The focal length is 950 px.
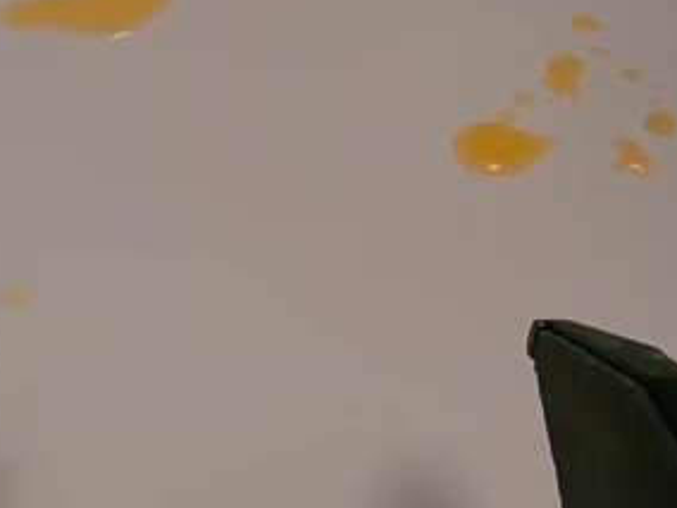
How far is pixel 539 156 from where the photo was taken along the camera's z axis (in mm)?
260

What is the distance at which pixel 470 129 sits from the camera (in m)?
0.266

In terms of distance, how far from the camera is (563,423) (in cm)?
12.3

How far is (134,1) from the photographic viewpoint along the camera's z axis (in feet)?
0.992

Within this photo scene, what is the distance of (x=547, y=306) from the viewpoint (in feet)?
0.725
